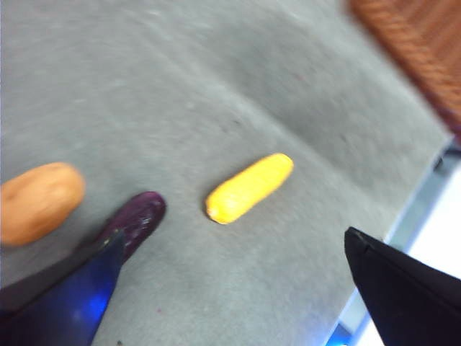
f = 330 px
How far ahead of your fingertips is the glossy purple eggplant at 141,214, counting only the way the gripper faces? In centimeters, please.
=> Moving straight along its axis, the tool tip reaches the level of the glossy purple eggplant at 141,214 after 17.9 centimeters.
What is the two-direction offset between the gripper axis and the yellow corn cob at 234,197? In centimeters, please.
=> The sideways and vertical offset from the gripper's axis to the yellow corn cob at 234,197 is 0.2 centimeters left and 7.9 centimeters down.
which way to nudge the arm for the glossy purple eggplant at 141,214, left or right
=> Relative to my fingers, the glossy purple eggplant at 141,214 is on my left.
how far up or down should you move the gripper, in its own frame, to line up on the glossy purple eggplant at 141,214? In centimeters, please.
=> The TCP, moving up or down in the tool frame to center on the glossy purple eggplant at 141,214, needs to go 8.2 centimeters down.
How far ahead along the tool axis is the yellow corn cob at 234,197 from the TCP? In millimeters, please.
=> Measured along the approach axis, the fingertips are short of the yellow corn cob at 234,197 by 212 millimeters.
